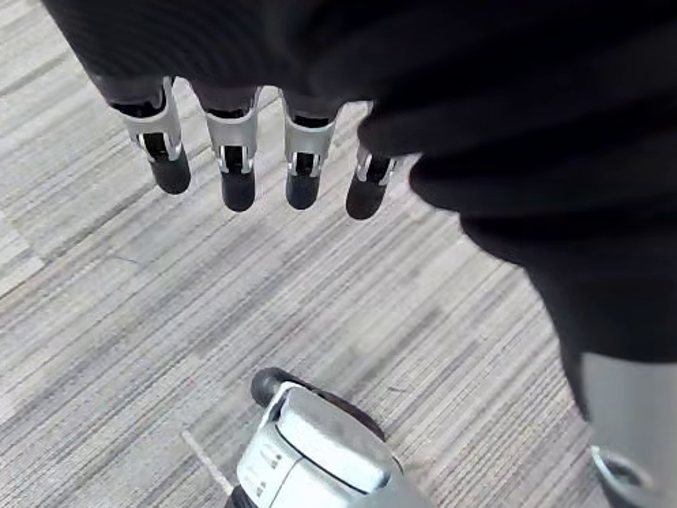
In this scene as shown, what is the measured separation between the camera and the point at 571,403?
607mm

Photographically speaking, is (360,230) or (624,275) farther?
(360,230)

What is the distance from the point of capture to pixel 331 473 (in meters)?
0.26

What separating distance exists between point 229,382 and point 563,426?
474 millimetres

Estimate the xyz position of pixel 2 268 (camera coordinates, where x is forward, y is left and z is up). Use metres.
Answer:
(0.553, 0.477, -0.021)

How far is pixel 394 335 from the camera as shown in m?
0.60

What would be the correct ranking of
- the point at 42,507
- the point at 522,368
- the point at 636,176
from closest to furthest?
1. the point at 636,176
2. the point at 42,507
3. the point at 522,368

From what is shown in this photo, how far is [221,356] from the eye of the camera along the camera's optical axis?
22.12 inches

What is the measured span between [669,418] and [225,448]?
0.53 m

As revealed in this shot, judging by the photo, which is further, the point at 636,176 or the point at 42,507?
the point at 42,507

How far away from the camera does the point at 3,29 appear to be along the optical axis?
26.13 inches

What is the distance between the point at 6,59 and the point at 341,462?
0.81 meters

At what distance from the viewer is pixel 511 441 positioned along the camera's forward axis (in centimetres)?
57.8

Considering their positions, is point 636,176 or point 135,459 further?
point 135,459

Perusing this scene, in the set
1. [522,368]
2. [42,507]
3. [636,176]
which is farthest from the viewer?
[522,368]

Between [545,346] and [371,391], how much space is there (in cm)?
27.4

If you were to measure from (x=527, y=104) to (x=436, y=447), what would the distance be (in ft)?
1.91

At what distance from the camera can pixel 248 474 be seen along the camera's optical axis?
0.892 ft

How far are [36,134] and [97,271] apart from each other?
0.25 meters

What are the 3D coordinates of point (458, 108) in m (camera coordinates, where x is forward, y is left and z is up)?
(0.073, -0.021, 0.025)

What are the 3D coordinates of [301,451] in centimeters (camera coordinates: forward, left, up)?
(26.4, 2.5, -12.9)

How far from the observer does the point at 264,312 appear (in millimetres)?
589

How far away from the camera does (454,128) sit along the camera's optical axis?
2.97 inches
